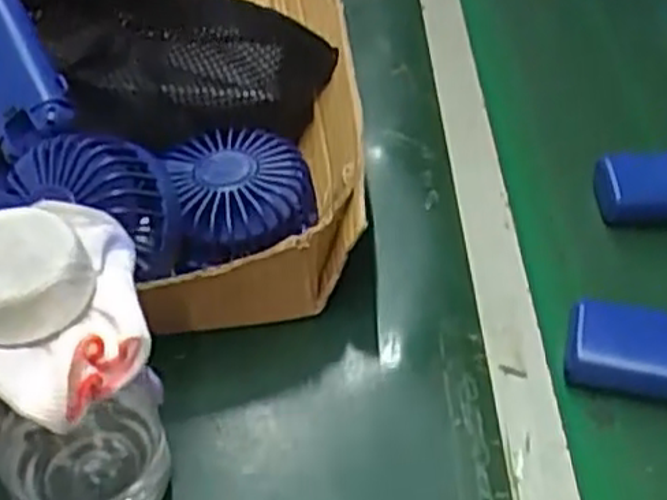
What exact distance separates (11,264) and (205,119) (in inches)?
8.61

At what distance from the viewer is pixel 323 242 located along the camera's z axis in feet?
1.360

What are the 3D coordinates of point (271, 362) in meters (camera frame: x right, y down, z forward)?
(-0.031, 0.056, 0.436)

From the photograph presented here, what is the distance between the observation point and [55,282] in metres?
0.266

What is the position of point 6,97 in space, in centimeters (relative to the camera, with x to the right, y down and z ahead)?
(-15.9, -7.4, 42.6)

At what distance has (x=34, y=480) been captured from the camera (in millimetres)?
361

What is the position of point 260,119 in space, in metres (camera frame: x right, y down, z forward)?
(-0.040, -0.072, 0.482)

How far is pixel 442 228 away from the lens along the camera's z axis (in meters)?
0.490

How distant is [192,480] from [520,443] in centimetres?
14.9

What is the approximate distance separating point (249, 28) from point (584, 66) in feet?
1.543

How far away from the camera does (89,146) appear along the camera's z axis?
404mm

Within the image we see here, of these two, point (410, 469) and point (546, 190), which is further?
point (546, 190)

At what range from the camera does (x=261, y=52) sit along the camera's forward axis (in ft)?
1.603

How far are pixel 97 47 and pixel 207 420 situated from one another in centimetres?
21.4

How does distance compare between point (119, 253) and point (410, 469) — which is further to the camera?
point (410, 469)

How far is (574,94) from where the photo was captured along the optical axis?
87.3cm

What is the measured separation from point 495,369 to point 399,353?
0.047 metres

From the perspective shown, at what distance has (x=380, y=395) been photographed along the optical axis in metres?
0.417

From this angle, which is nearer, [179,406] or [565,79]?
[179,406]

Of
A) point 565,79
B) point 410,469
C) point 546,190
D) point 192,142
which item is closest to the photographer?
point 410,469

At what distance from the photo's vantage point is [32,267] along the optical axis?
26.7cm

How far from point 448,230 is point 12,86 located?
23.8 cm

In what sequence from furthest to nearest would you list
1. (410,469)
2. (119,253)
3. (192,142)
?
(192,142) → (410,469) → (119,253)
